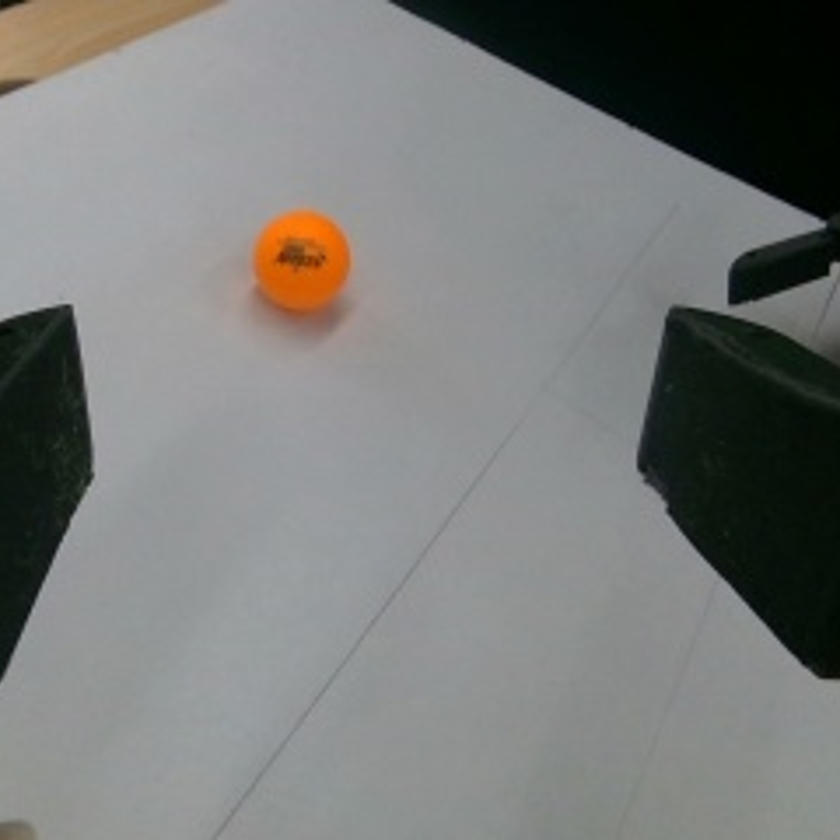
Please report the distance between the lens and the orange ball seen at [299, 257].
297 mm

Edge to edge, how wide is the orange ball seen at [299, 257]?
38 mm

